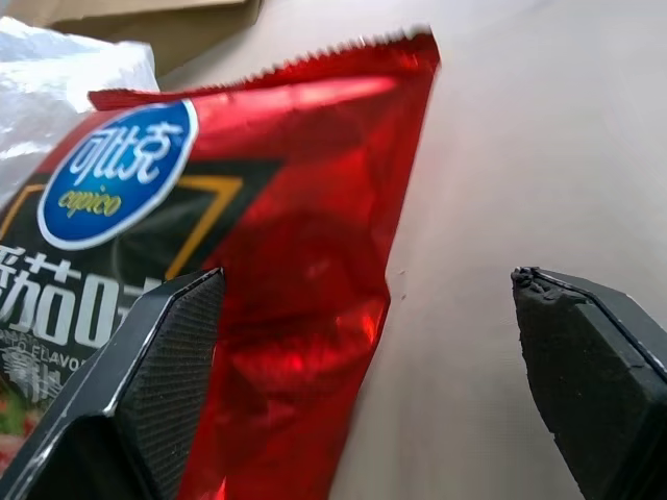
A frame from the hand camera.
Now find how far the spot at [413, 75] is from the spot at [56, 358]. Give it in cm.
12.3cm

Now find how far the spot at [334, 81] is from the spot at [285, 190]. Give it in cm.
3.5cm

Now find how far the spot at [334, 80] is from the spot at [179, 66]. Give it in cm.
21.7cm

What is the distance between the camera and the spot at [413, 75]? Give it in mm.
111mm

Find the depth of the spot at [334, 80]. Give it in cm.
11.5cm

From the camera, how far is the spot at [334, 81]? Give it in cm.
11.5cm

